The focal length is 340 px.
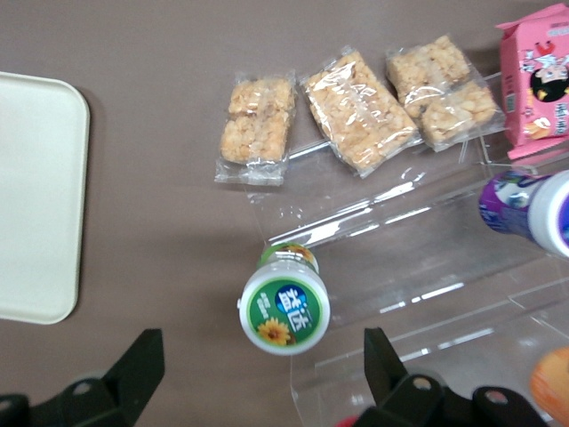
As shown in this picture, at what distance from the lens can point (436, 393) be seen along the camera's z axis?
0.300ft

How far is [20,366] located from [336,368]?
1.209 ft

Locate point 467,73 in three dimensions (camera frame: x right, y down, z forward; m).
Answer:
(0.164, -0.129, 0.312)

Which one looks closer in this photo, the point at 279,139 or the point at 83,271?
the point at 279,139

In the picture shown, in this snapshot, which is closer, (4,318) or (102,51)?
(102,51)

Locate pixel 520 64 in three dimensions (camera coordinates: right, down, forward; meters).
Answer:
(0.194, -0.125, 0.284)

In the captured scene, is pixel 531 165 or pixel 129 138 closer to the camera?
pixel 531 165

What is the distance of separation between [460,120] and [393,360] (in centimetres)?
25.6

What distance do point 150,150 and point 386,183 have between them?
0.255 metres

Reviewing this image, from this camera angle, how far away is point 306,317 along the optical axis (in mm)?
205

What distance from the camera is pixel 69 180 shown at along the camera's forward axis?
0.371m

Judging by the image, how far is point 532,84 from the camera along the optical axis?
28.5 centimetres

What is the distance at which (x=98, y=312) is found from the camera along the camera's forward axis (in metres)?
0.389

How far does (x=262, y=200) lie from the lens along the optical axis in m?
0.370

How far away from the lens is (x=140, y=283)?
0.384m

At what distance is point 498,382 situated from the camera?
0.382m

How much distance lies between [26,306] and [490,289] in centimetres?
52.2
